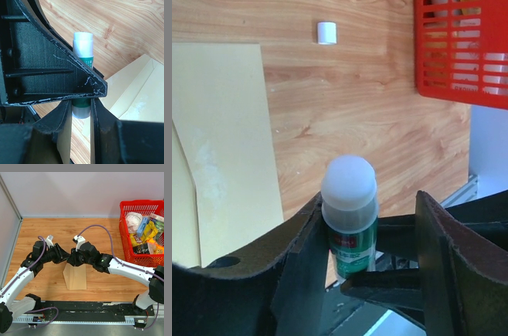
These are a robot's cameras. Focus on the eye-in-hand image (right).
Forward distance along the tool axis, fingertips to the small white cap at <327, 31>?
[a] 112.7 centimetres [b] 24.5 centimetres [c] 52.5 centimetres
b
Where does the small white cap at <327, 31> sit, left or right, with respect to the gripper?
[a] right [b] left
b
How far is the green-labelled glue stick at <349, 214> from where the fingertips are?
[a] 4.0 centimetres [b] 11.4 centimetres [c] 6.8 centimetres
a
